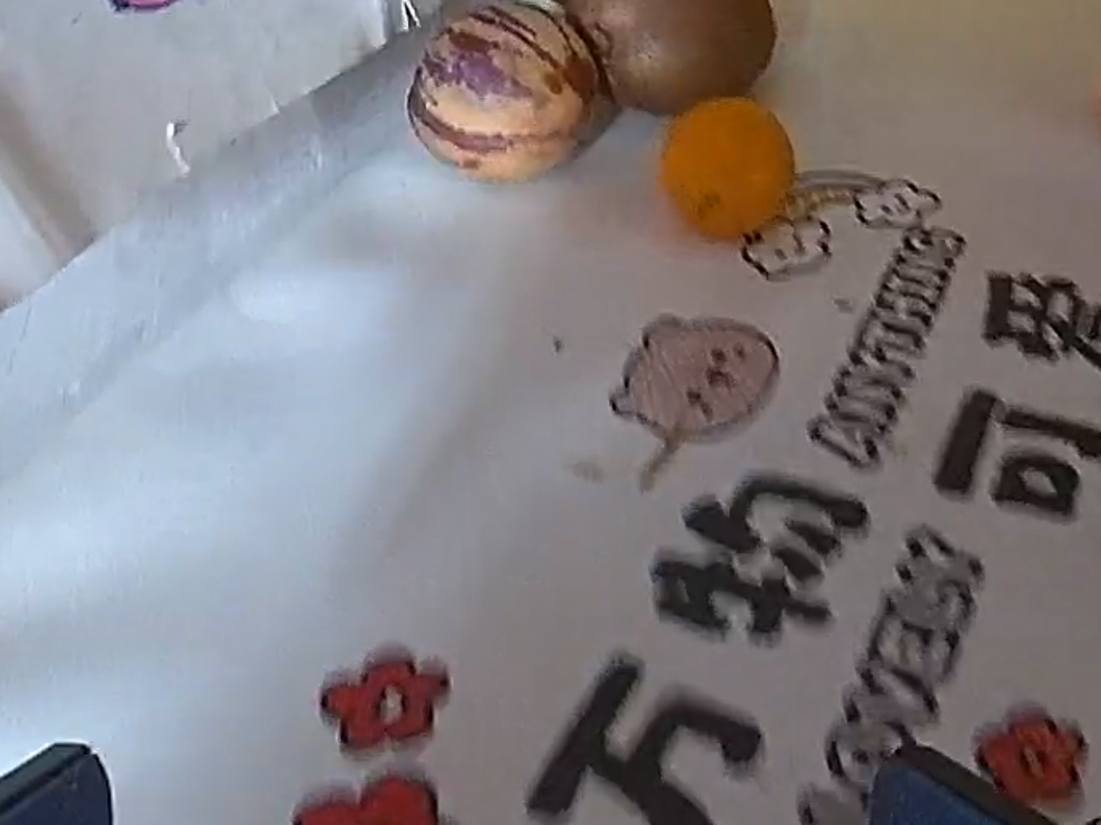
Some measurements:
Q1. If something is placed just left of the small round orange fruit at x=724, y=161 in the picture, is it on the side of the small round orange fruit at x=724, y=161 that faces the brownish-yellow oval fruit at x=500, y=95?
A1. Yes

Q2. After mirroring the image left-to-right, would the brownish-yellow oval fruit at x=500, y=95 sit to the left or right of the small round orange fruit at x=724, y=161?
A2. Right

